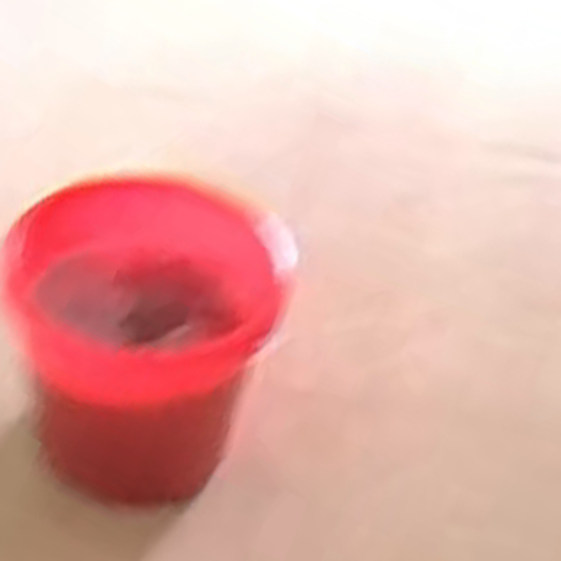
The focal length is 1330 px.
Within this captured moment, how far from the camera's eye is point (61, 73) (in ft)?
6.941

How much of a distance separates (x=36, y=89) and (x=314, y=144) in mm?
446

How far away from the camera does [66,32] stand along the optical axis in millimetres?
2105

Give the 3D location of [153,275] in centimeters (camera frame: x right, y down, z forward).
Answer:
(-13.6, -0.6, 142.1)

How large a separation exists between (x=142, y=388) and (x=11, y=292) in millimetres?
169

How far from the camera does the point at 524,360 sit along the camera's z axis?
5.633ft

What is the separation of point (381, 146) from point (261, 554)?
0.791m

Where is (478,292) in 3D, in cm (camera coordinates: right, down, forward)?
(25.4, 1.7, 176.0)

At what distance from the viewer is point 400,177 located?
6.706 ft

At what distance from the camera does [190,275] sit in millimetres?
1429

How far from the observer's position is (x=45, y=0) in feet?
6.821

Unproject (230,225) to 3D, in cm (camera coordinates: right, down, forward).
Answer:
(-5.3, -5.8, 142.3)

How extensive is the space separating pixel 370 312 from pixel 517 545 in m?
0.340

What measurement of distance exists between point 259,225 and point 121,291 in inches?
6.56

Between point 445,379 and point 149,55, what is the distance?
2.746ft

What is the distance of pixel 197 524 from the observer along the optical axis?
1.423m

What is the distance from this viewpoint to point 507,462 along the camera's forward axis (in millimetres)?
1614

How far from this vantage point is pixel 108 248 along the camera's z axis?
140.4 centimetres
